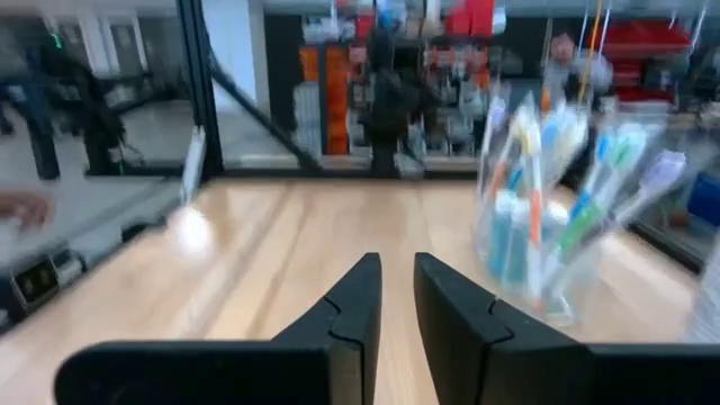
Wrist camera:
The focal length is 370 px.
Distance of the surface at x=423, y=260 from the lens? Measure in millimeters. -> Around 99 millimeters.
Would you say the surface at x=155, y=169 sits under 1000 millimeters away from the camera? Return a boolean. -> true
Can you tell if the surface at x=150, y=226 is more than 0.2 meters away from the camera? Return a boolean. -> true
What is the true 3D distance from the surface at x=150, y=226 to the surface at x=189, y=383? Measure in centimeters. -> 57.8 centimeters or so.
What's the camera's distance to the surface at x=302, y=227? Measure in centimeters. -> About 53.1 centimeters from the camera.
